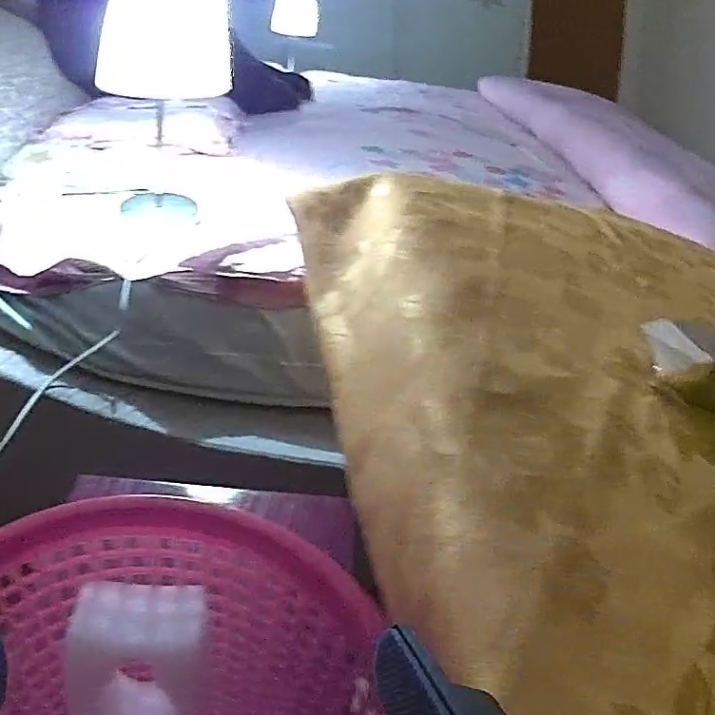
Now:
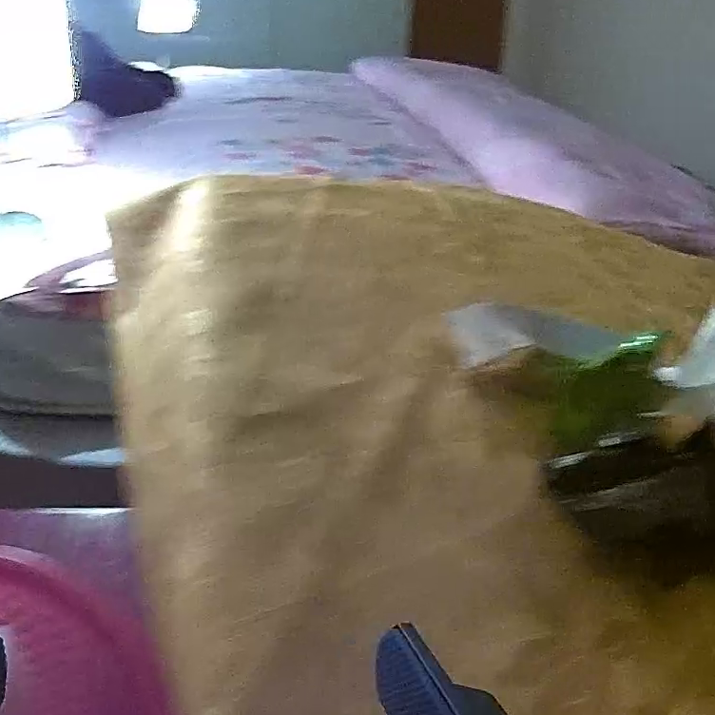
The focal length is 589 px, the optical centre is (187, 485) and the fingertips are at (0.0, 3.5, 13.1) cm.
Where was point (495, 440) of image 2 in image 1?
[683, 443]
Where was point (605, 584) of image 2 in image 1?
out of view
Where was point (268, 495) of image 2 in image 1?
[517, 466]
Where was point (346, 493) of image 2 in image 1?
[579, 472]
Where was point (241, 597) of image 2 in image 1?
[507, 553]
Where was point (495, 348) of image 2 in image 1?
[680, 361]
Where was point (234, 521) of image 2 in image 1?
[491, 485]
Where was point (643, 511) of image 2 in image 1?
out of view
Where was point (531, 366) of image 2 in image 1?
[709, 381]
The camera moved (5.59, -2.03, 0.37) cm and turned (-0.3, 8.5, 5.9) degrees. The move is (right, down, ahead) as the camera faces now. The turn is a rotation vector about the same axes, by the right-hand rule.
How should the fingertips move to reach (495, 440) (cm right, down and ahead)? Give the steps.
In image 1: (683, 443)
Lens distortion: too large to triangulate
Estimated depth ≈ 20.2 cm
Right of the camera ≈ 11.7 cm
Down from the camera ≈ -1.7 cm
Offset = (right, down, depth) − fingertips = (11.7, -1.7, 20.2) − (0.0, 3.5, 13.1) = (11.7, -5.2, 7.1) cm
Between the fingers? no
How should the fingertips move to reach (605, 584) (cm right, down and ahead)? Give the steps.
In image 1: out of view, so can't triangulate
Estimated depth ≈ 15.8 cm
Right of the camera ≈ 13.9 cm
Down from the camera ≈ 3.3 cm
Offset = (right, down, depth) − fingertips = (13.9, 3.3, 15.8) − (0.0, 3.5, 13.1) = (13.9, -0.2, 2.7) cm
Between the fingers? no
